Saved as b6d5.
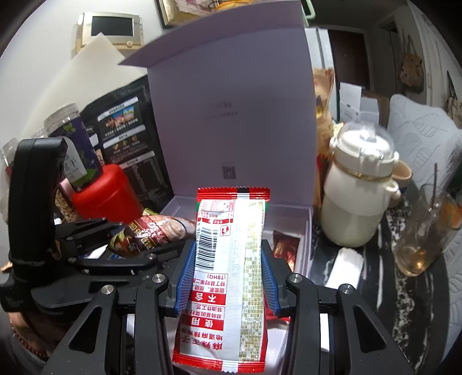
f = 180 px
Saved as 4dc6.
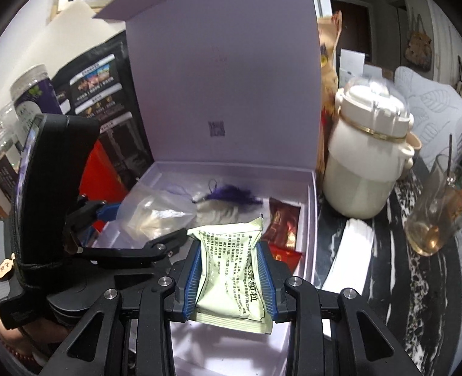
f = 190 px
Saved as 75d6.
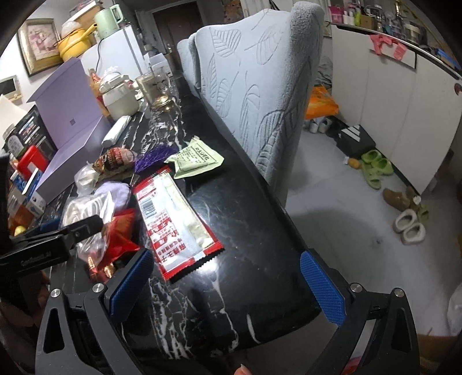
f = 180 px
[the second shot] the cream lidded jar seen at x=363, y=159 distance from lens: 14.2 cm
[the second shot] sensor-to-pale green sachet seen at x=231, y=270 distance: 10.1 cm
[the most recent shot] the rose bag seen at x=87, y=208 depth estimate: 16.2 cm
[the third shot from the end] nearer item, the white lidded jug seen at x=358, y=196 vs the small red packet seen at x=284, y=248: The white lidded jug
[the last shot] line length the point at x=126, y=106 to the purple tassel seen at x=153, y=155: 34.0 cm
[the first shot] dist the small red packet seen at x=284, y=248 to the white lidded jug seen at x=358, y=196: 11.8 cm
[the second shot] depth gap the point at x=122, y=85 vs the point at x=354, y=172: 5.0 cm
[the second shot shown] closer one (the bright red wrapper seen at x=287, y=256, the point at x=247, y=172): The bright red wrapper seen at x=287, y=256
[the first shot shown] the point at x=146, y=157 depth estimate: 27.8 cm
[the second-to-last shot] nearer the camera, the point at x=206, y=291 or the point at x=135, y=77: The point at x=206, y=291
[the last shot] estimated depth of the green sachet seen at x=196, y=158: 22.1 cm
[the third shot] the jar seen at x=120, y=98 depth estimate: 38.6 cm
